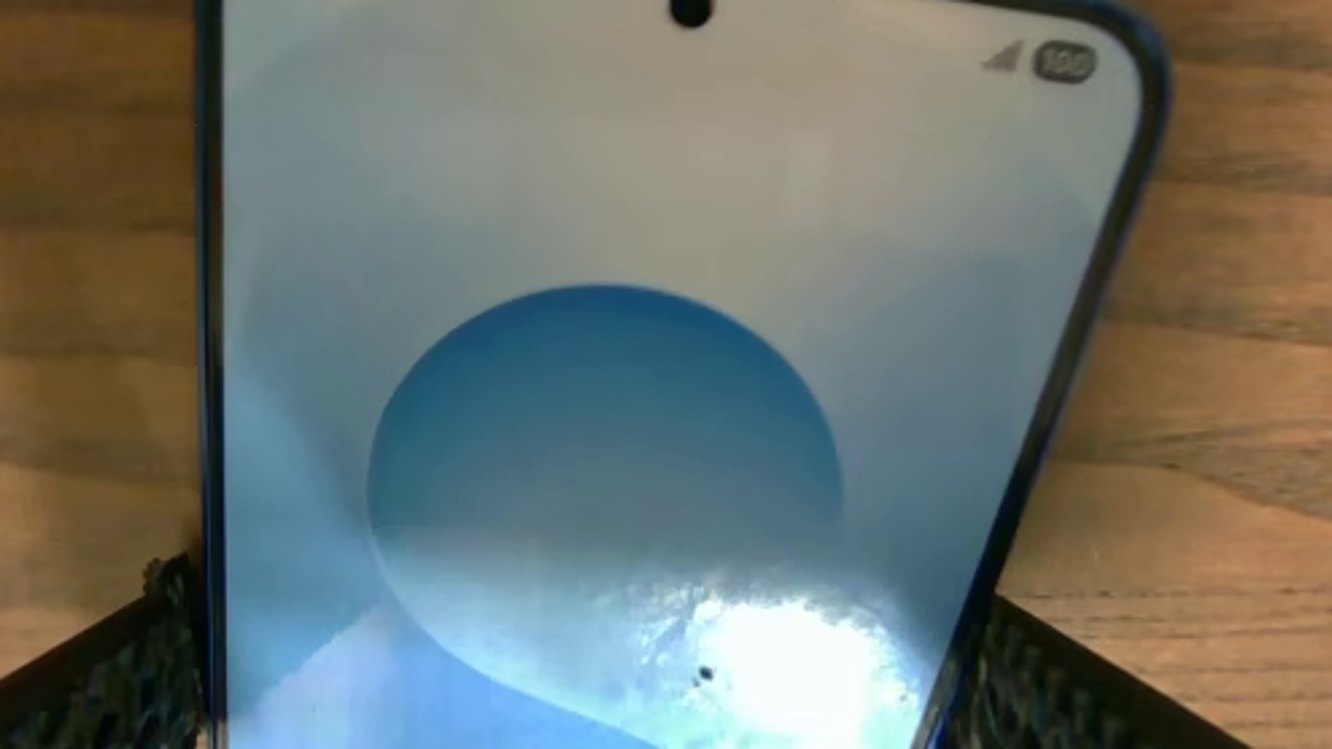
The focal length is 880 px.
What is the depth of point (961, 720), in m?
0.097
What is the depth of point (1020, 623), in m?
0.086
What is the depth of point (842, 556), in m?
0.084
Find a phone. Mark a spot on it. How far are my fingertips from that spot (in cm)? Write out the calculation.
Where the fingertips would meet: pixel (575, 644), depth ≈ 9.5 cm
Phone: pixel (670, 189), depth ≈ 7.2 cm
Forward = object depth - fingertip depth = 7.2 - 9.5 = -2.3 cm
Right of the fingertips ≈ 0.8 cm
Down from the fingertips ≈ -4.6 cm
Total distance = sqrt(forward^2 + right^2 + down^2) = sqrt((-2.3)^2 + 0.8^2 + (-4.6)^2) = 5.2 cm
